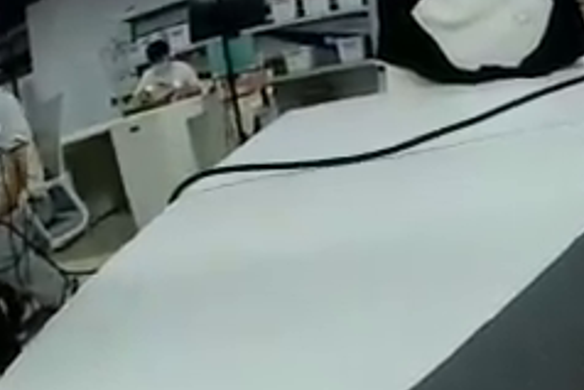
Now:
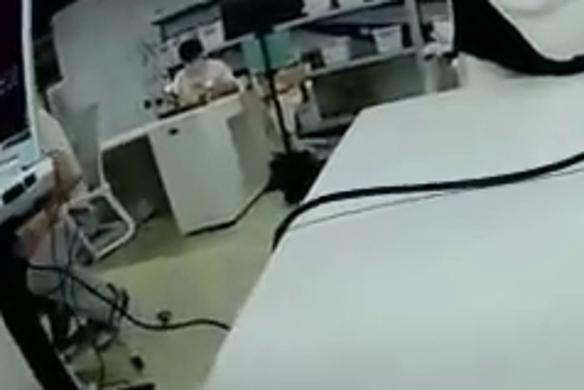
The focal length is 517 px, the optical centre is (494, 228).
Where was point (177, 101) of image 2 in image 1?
[144, 100]
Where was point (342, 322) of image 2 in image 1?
[183, 246]
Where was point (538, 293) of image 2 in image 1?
[315, 227]
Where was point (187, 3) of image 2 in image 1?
[159, 4]
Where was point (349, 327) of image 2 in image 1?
[186, 248]
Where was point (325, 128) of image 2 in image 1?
hidden
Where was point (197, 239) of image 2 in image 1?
hidden
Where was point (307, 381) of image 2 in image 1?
[144, 277]
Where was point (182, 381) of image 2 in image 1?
hidden
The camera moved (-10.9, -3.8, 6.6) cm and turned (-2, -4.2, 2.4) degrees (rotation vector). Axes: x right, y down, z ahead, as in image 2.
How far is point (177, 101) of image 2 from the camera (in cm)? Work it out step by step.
In image 1: (144, 100)
Lens distortion: too large to triangulate
Depth by eye ~ 351.5 cm
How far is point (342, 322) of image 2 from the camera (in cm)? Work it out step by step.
In image 1: (183, 246)
Lens distortion: too large to triangulate
Depth by eye ~ 25.1 cm
